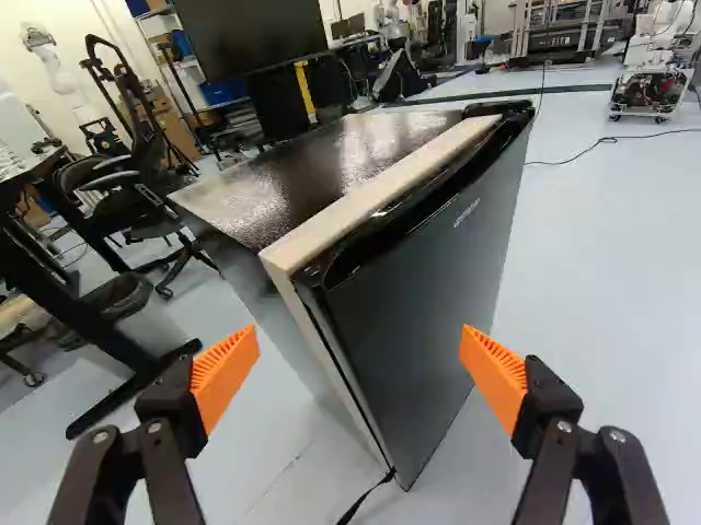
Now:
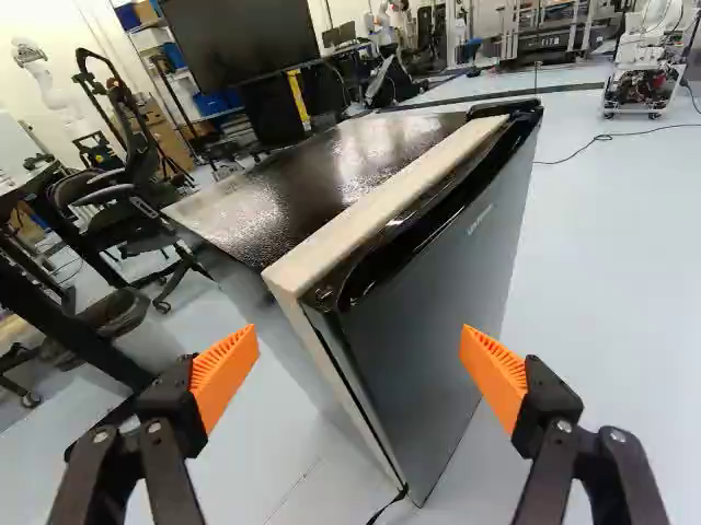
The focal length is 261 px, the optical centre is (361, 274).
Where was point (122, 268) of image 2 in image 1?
[125, 254]
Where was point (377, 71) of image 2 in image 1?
[385, 65]
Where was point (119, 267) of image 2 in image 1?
[123, 253]
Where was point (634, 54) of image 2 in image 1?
[643, 56]
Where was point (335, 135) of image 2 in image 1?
[338, 128]
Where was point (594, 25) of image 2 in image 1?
[605, 26]
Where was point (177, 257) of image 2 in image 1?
[180, 245]
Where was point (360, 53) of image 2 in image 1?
[369, 45]
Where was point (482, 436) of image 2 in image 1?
[470, 427]
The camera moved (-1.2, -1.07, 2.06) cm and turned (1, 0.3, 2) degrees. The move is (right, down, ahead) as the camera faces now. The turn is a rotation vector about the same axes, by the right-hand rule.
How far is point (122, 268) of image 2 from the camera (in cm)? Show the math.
Same point in image 1: (125, 254)
Lens distortion: small
Corrected for the turn = (125, 254) rotated by (-1, -0.3, -2) degrees = (122, 267)
Shift in y = 267 - 268 = -1 px, too small to triangulate
Depth ~ 205.4 cm
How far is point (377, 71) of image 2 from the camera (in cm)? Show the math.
Same point in image 1: (385, 65)
Lens distortion: small
Corrected for the turn = (385, 65) rotated by (-1, -0.3, -2) degrees = (376, 72)
Shift in x = 376 - 377 = -1 px, too small to triangulate
Depth ~ 451.8 cm
